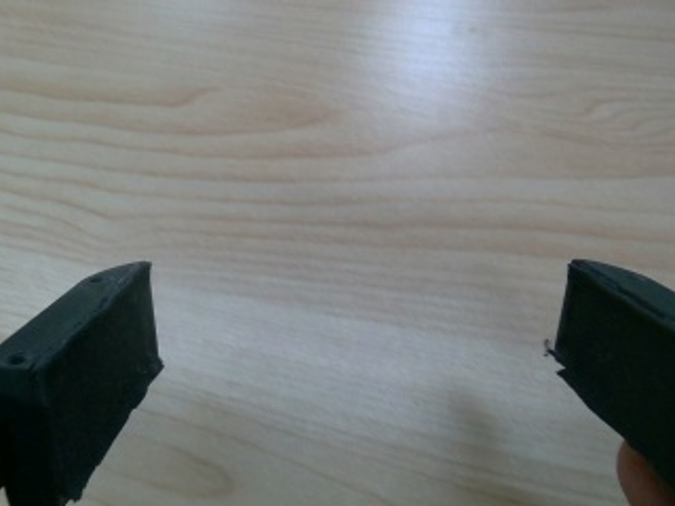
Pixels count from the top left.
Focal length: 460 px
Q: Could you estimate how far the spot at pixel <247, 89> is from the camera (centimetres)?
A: 17.8
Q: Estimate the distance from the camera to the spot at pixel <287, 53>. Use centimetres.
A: 19.1
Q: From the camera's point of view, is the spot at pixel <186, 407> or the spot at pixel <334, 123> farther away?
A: spot at pixel <334, 123>
